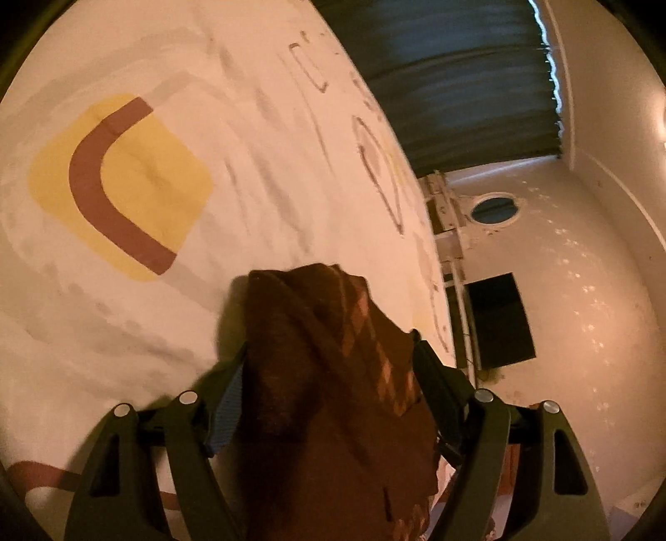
### If you measured straight from point (482, 219) to point (278, 396) with a ruler, what would you get?
Looks like 3.1 m.

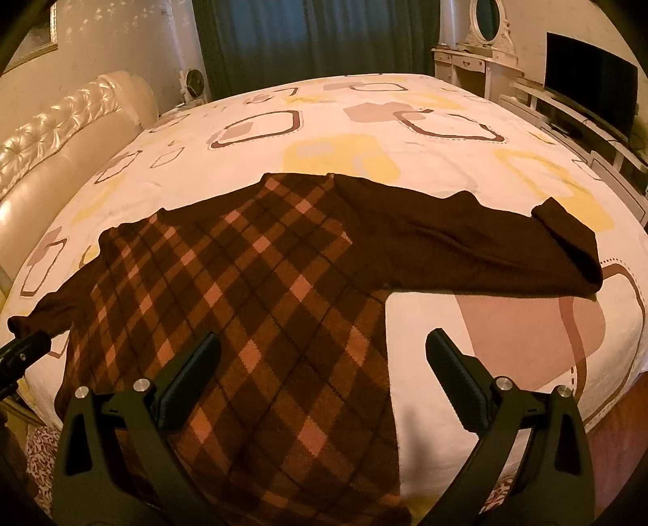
### If you measured straight from point (523, 347) to point (185, 225) with a ruler, what would you get?
Looks like 0.4 m.

